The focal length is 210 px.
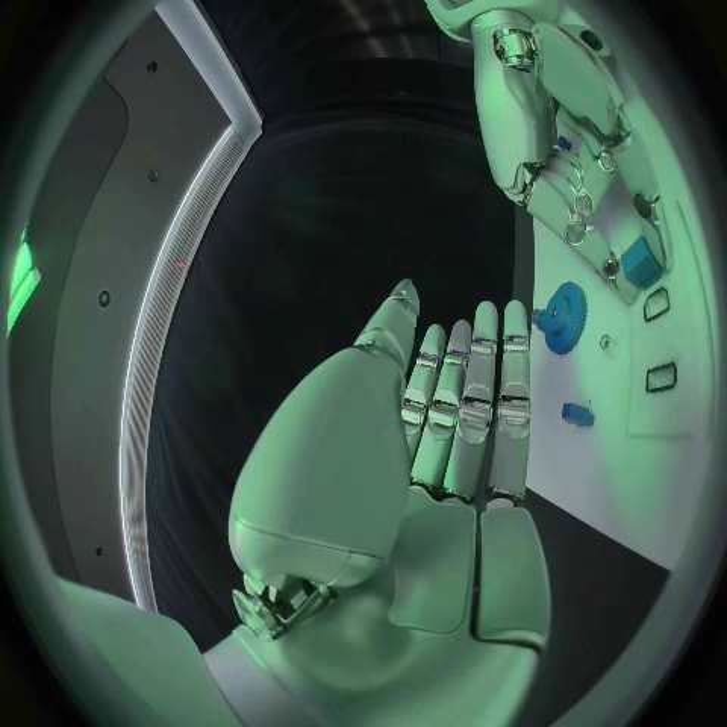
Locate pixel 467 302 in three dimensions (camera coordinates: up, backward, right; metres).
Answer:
(0.147, -0.553, 0.292)

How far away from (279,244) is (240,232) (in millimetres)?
255

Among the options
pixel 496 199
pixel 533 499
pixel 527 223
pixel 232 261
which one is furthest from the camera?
pixel 232 261

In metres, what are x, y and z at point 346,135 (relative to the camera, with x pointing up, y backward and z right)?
(0.824, -0.714, -0.090)

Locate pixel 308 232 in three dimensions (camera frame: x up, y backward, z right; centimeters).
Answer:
(38.1, -67.4, -20.7)

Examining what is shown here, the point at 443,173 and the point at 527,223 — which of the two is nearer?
the point at 527,223

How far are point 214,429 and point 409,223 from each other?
91.0 centimetres

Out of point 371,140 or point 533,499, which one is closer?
point 533,499

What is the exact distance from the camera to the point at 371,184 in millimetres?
656

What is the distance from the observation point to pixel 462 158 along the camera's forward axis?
0.615 m

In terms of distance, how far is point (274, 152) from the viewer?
2.564 ft

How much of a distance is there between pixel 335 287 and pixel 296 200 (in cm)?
38.4

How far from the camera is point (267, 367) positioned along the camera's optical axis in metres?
0.638

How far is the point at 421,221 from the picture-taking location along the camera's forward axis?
607mm

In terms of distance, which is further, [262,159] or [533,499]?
[262,159]

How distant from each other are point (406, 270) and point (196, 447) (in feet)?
3.131

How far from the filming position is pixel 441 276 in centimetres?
57.3

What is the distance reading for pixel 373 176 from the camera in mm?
660

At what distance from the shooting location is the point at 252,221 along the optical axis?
73.6 centimetres

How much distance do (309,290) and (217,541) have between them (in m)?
0.867

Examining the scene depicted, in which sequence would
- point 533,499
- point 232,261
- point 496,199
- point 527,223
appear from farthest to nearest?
point 232,261 > point 496,199 > point 527,223 > point 533,499

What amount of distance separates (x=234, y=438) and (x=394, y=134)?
1.156 metres

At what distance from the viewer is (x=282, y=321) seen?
648 mm
